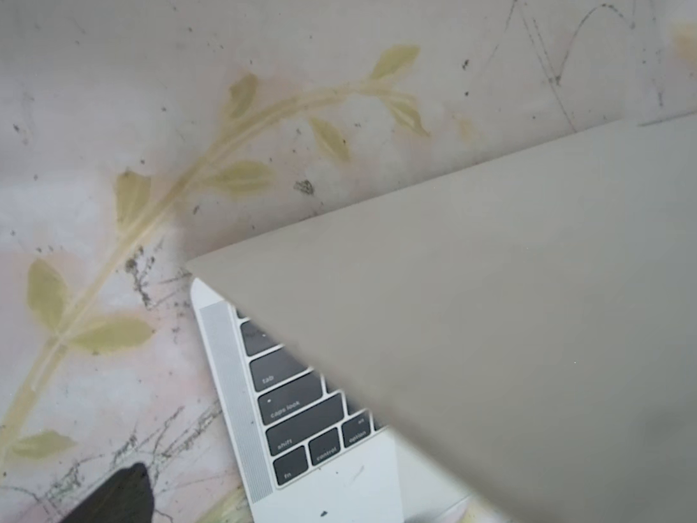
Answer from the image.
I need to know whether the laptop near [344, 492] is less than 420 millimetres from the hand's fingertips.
yes
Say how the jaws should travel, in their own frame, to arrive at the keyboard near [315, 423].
left: 19 millimetres, then down: 88 millimetres, then forward: 98 millimetres
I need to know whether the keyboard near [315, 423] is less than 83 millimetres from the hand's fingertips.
no
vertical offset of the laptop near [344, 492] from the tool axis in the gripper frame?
down: 143 millimetres
